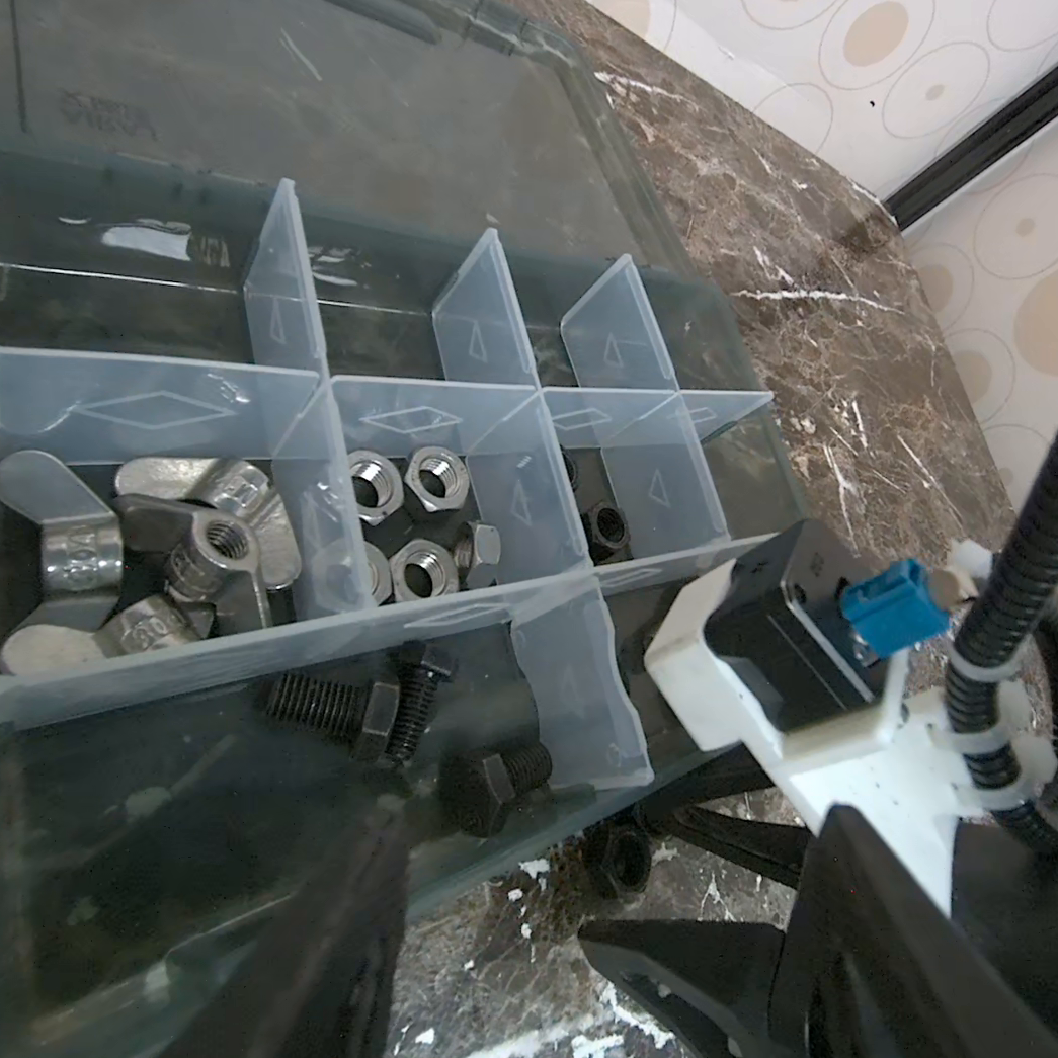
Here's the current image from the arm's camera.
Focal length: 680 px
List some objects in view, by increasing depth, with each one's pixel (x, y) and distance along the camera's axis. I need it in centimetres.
1. black bolt: [362, 717], 19.8 cm
2. black nut: [382, 704], 20.0 cm
3. black bolt: [477, 792], 20.8 cm
4. black bolt: [422, 666], 21.6 cm
5. silver hex nut: [374, 480], 23.1 cm
6. silver hex nut: [478, 553], 24.3 cm
7. silver hex nut: [436, 478], 24.9 cm
8. black nut: [606, 529], 28.8 cm

